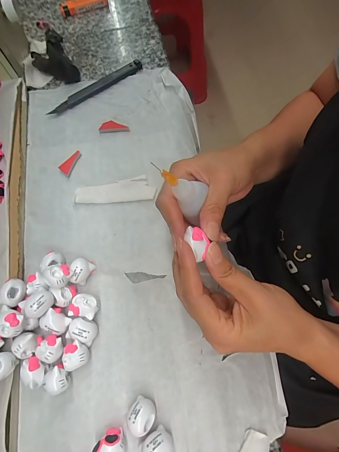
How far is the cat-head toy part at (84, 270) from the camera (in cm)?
25.1
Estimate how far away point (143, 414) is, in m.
0.200
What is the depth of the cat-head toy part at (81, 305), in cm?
24.2
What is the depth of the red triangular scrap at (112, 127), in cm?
32.8
